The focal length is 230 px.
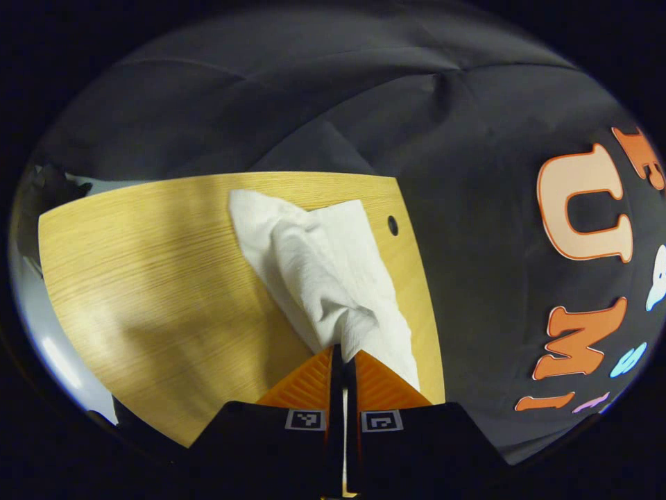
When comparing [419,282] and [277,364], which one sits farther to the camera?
[419,282]

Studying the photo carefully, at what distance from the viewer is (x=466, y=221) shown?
1.810 feet

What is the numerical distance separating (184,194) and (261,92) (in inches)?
14.07

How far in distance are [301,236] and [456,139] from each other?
0.532 meters

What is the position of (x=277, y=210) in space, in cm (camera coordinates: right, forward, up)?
(-6.8, 26.5, 5.6)

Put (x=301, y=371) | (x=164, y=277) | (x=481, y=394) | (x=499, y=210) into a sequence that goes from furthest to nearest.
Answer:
(x=481, y=394) → (x=499, y=210) → (x=164, y=277) → (x=301, y=371)

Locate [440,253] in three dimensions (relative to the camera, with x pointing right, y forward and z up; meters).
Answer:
(0.332, 0.631, -0.013)

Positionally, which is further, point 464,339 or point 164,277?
point 464,339

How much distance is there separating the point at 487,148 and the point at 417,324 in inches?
23.20

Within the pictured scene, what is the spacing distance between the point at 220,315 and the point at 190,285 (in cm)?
4.8

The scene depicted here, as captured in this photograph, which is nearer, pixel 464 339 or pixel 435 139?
pixel 435 139

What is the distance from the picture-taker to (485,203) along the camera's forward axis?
0.495m

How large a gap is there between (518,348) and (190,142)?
123.9 centimetres

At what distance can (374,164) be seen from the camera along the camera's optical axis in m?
0.613

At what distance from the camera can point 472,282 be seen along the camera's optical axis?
22.97 inches

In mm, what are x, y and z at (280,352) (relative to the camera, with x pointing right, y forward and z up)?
(-67, 244, -143)

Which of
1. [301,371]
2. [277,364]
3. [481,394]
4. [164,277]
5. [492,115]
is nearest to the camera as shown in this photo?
[301,371]

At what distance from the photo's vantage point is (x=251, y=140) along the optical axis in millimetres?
516

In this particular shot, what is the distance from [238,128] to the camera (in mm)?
453

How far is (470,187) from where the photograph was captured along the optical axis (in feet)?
1.675

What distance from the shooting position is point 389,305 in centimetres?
44.8

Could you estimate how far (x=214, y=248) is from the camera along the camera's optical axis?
218 mm

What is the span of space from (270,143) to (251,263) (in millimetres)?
474
